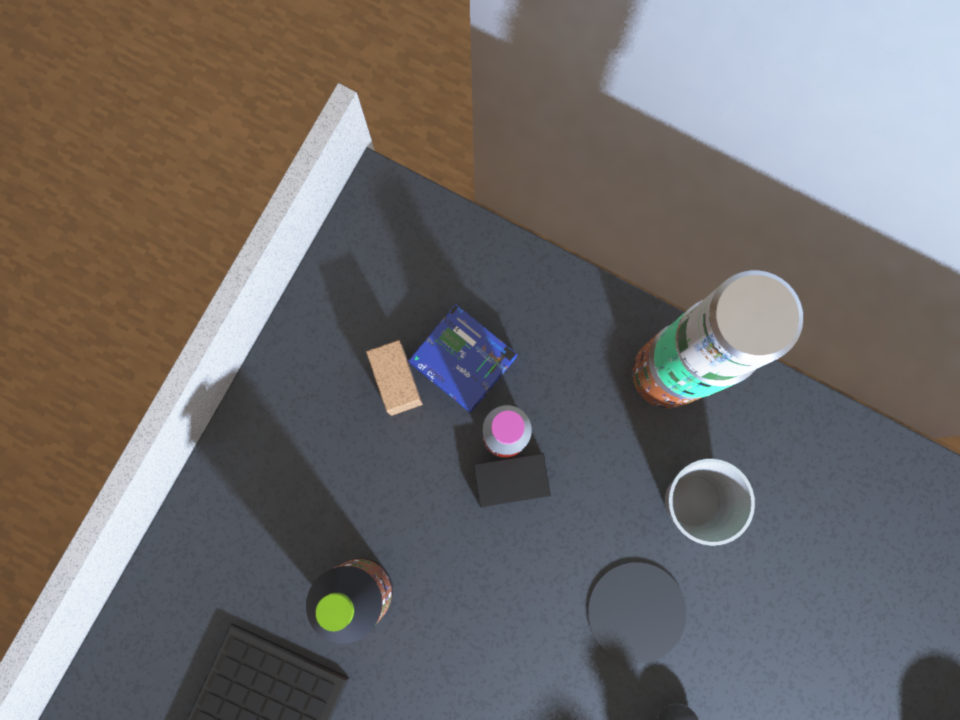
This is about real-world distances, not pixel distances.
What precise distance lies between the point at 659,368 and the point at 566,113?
0.595 metres

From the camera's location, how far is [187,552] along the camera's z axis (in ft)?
3.295

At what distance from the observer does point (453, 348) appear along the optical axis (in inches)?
39.58

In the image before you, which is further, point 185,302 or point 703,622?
point 185,302

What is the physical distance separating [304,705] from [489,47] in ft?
2.767

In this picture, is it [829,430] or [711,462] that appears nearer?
[711,462]

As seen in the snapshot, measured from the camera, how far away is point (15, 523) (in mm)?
1936

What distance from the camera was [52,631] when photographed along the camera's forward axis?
0.896 metres

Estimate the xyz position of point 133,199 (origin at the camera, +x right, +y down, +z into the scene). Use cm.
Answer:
(-71.2, -33.0, 202.4)

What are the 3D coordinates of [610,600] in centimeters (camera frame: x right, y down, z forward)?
(13.2, 24.3, 99.3)

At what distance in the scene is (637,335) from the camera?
1034 mm

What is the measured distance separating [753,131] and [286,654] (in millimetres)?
778

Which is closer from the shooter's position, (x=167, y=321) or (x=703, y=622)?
(x=703, y=622)

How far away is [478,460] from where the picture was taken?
1.016 meters

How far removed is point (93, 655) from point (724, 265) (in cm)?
111.5

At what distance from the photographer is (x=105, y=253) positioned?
2.009 meters

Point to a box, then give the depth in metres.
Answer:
[512,480], 0.988 metres

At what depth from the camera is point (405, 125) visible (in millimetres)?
2044
